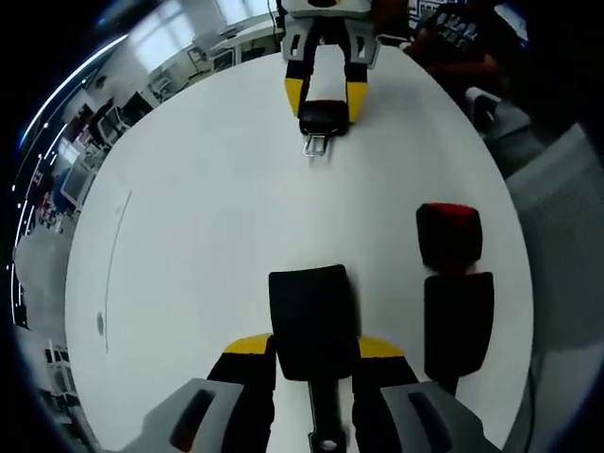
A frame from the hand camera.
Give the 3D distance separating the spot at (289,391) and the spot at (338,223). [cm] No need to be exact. approximately 14 cm
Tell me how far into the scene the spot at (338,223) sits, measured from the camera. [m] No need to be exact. approximately 0.16 m
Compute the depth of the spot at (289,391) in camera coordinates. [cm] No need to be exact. approximately 12 cm
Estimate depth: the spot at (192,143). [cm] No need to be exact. approximately 24 cm
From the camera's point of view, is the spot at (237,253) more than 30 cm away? no
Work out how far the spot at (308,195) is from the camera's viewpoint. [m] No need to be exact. approximately 0.17 m
